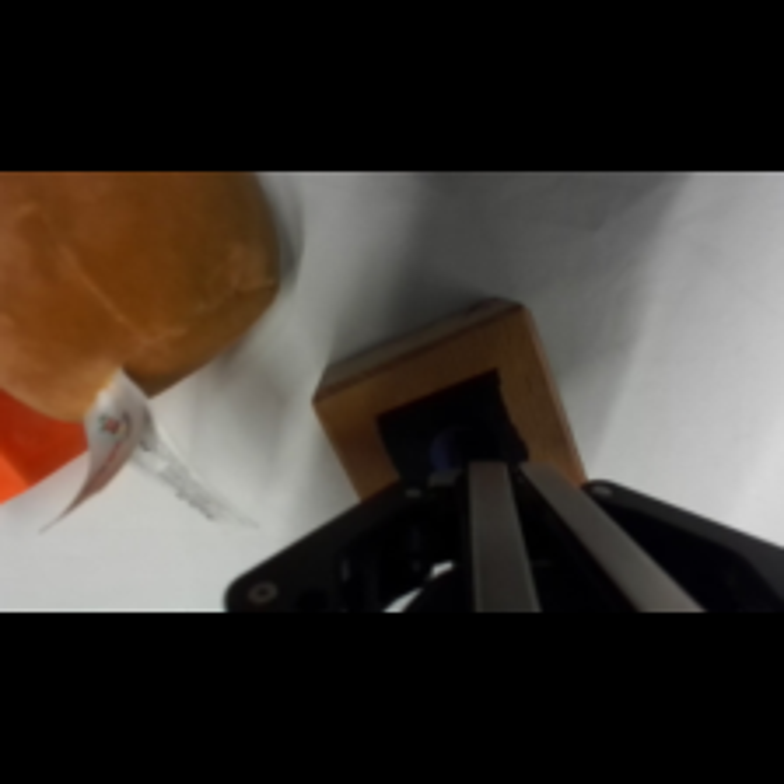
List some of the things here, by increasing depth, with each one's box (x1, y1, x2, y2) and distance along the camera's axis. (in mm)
brown plush toy: [0, 172, 280, 420], 111 mm
orange object: [0, 392, 88, 504], 159 mm
wooden block: [315, 301, 584, 497], 159 mm

